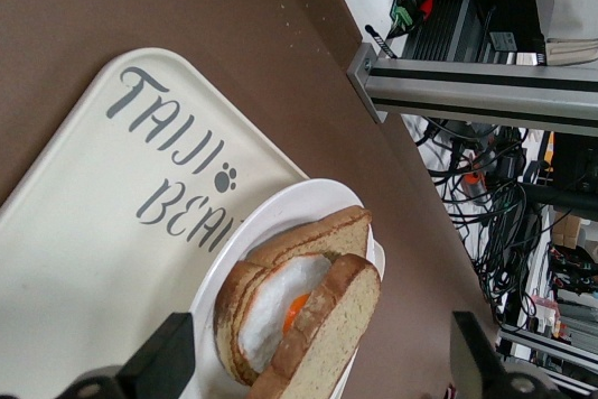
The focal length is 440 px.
TCP correction for the plate @ 214,395 (cm; positive means left and up): [8.6, -11.7]
gripper tip distance to the fried egg (cm): 14.5
forward distance from the jaw tips along the gripper's pointing direction to the plate @ 214,395 (cm): 12.8
